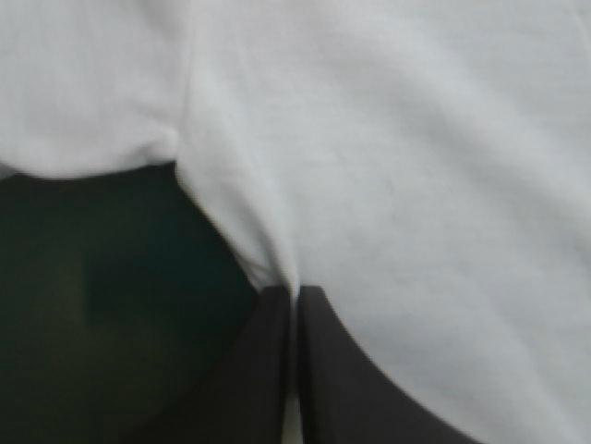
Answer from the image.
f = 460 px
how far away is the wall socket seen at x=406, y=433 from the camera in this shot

Wall socket not visible.

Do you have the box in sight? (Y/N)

N.

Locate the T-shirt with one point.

x=397, y=157

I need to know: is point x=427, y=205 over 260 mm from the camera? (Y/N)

N.

